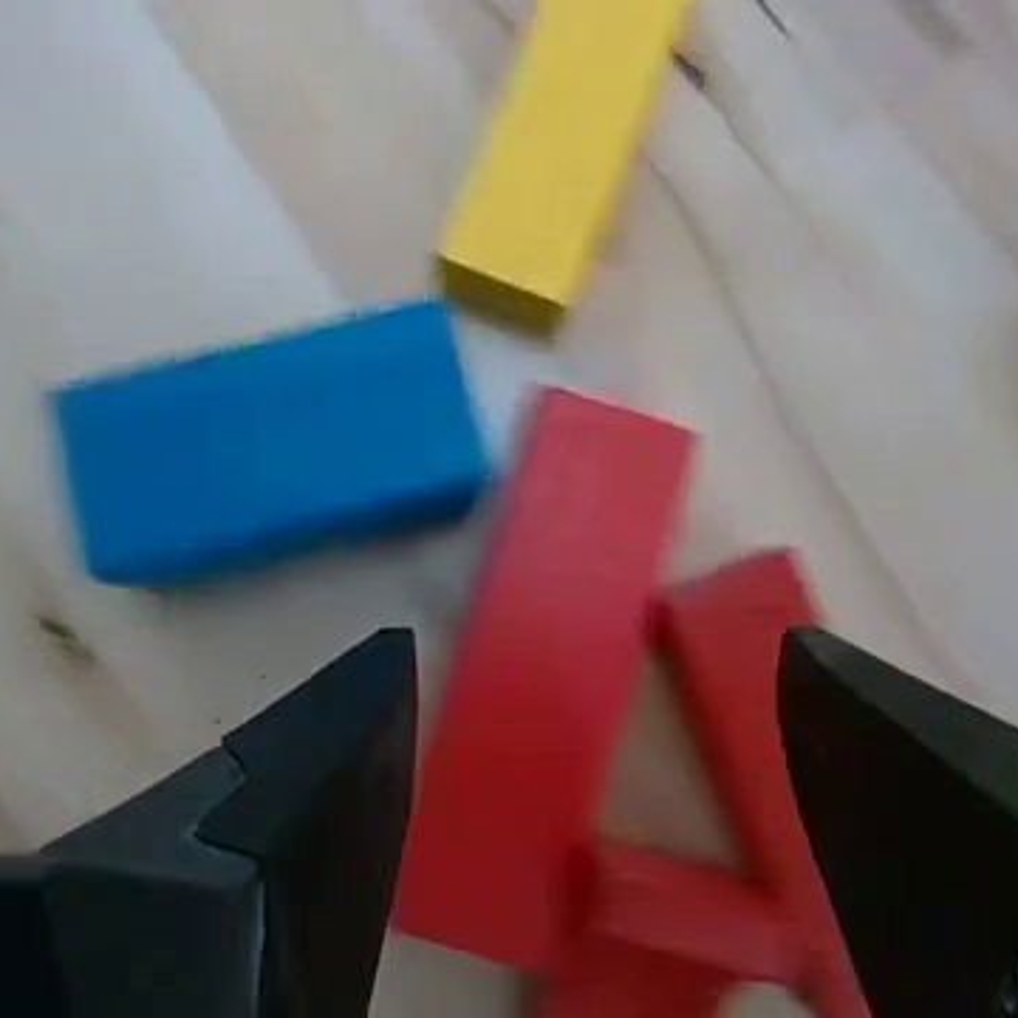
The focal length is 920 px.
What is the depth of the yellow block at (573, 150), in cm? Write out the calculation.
Real size ~ 2.4 cm
Edges: (497, 119), (625, 171)
Size in the image = sqrt((625 - 497)**2 + (171 - 119)**2) = 138 px
Depth = focal length * real size / size in the image = 920 * 2.4 / 138 = 16.0 cm
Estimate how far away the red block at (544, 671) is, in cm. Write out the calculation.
Real size ~ 8.8 cm
Edges: (471, 951), (613, 409)
Size in the image = sqrt((613 - 471)**2 + (951 - 409)**2) = 560 px
Depth = focal length * real size / size in the image = 920 * 8.8 / 560 = 14.5 cm
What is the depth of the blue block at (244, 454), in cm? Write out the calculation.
Real size ~ 5.9 cm
Edges: (72, 495), (468, 402)
Size in the image = sqrt((468 - 72)**2 + (495 - 402)**2) = 407 px
Depth = focal length * real size / size in the image = 920 * 5.9 / 407 = 13.3 cm
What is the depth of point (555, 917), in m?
0.14
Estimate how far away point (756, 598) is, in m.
0.15
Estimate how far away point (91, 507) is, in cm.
13.0
